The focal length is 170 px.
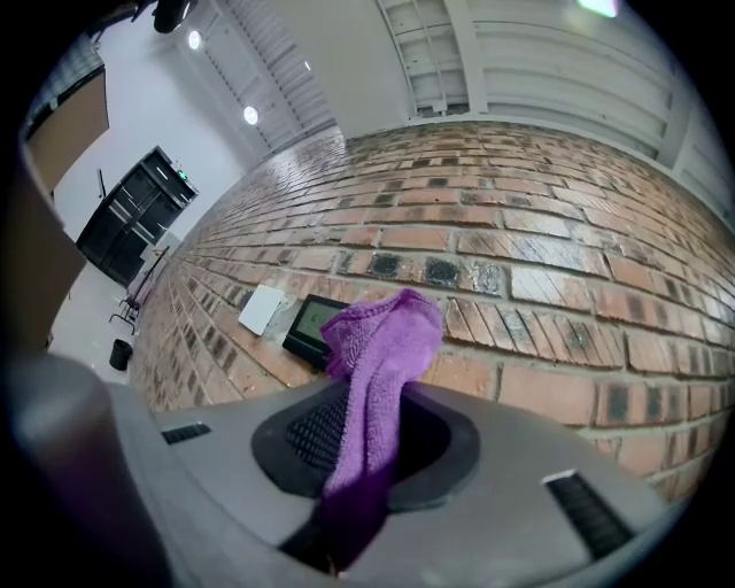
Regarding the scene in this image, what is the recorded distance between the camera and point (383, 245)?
0.909 feet

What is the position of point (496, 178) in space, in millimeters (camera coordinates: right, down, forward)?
(267, -234, 276)

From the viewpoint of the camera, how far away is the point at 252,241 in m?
0.52

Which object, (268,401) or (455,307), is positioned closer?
(268,401)

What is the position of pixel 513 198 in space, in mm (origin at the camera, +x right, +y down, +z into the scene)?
(260, -165, 234)

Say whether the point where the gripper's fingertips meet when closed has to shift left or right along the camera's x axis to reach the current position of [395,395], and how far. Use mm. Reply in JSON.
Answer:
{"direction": "right", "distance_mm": 21}

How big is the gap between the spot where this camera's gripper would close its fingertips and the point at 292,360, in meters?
0.16

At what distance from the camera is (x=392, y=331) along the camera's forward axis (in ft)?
0.33

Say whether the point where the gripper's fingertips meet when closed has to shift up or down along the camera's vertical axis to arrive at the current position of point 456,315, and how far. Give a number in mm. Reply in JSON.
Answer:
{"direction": "up", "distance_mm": 26}

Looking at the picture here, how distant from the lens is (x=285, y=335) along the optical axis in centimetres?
24.8

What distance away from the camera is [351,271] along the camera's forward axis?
0.882 feet

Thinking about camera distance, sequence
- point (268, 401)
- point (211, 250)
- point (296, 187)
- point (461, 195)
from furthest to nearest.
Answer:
point (211, 250)
point (296, 187)
point (461, 195)
point (268, 401)

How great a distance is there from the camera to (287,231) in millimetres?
439

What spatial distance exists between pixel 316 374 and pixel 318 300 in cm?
10.2

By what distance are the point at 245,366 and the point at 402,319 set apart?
0.29 meters

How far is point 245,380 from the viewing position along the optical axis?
0.23 m

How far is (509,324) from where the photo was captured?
15.2 cm

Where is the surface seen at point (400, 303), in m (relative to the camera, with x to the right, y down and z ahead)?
(0.019, 0.008, 0.104)

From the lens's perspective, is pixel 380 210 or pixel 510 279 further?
pixel 380 210

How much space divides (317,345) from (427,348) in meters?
0.15

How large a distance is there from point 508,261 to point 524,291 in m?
0.05

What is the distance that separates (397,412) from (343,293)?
0.19 metres

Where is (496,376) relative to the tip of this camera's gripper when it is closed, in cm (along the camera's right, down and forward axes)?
(12.9, 2.9, 2.7)

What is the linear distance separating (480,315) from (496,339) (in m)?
0.03

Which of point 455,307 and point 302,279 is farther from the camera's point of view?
point 302,279

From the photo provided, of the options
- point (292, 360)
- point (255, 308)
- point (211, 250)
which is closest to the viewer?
point (292, 360)

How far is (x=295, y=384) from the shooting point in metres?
0.20
